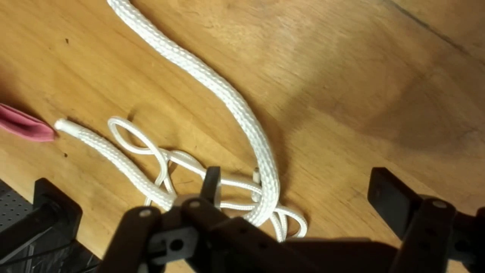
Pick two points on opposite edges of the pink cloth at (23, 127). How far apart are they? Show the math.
Actual size ≈ 2.6 cm
Edge pixels: (20, 136), (29, 115)
Size in pixels = √((29 - 20)² + (136 - 115)²) = 23 px
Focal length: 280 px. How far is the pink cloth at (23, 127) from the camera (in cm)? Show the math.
Depth = focal length × actual size / size in pixels = 280 × 2.6 / 23 = 31.7 cm
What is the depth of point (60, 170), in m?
0.361
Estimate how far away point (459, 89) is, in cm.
16.2
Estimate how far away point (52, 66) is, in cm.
28.6
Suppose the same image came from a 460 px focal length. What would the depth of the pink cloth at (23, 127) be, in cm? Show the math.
Depth = focal length × actual size / size in pixels = 460 × 2.6 / 23 = 52.0 cm
